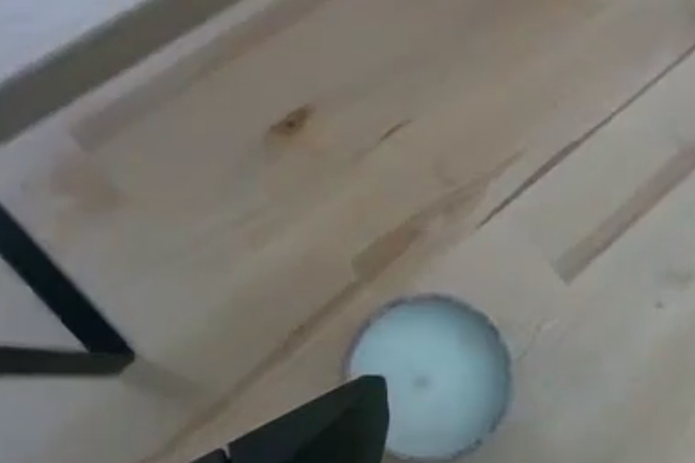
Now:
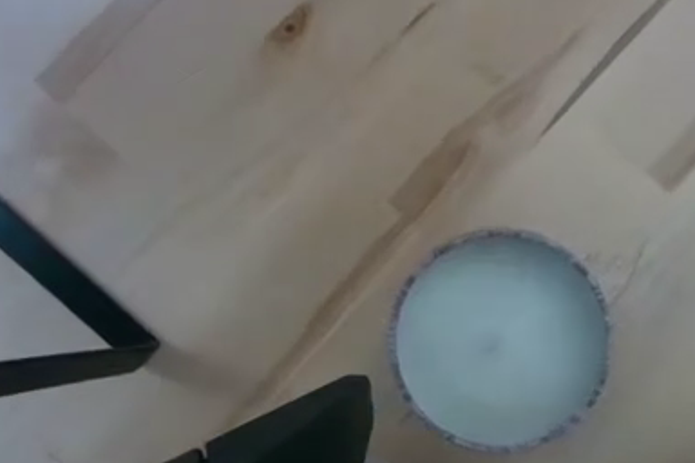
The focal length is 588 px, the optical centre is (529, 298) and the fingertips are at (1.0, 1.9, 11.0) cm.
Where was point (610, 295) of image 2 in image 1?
[515, 354]
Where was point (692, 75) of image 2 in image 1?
[591, 200]
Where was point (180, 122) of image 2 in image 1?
[187, 180]
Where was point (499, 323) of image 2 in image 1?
[429, 363]
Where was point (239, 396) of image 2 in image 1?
[196, 411]
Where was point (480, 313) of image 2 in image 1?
[417, 354]
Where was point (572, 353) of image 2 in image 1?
[481, 392]
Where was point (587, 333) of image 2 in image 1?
[494, 378]
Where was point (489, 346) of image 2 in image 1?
[420, 380]
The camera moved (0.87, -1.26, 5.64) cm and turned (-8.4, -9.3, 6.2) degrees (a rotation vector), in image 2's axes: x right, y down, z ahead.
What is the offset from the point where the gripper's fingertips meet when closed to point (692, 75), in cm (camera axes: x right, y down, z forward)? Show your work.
Match in image 1: (591, 200)
Lens distortion: small, but the point shifts too little to triangulate reliably
Depth ≈ 20.0 cm
Right of the camera = (x - centre x) · depth / focal length = (692 - 529) · 20.0 / 588 = 5.5 cm
Down from the camera = (y - centre y) · depth / focal length = (75 - 298) · 20.0 / 588 = -7.6 cm
From the fingertips = (right, down, depth) - fingertips = (5.5, -7.6, 20.0) - (1.0, 1.9, 11.0) = (4.5, -9.5, 9.0) cm
Between the fingers? no
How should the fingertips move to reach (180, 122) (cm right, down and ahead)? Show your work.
Match in image 1: (187, 180)
Lens distortion: small
Corrected for the turn = (187, 180) rotated by (8.4, 9.3, -6.2) degrees = (281, 132)
Disparity in x = 281 - 180 = 101 px
Pixels from centre = 281 - 529 = -248 px
Depth = (focal length · move right - pixels from centre · move ahead) / disparity = (588 · 0.87 - (-248) · 5.64) / 101 = (511.56 - (-1398.72)) / 101 = 1910.28 / 101 = 18.9 cm
Right of the camera ≈ -11.4 cm
Down from the camera ≈ -5.7 cm
From the fingertips = (right, down, depth) - fingertips = (-11.4, -5.7, 18.9) - (1.0, 1.9, 11.0) = (-12.4, -7.6, 7.9) cm
Between the fingers? no
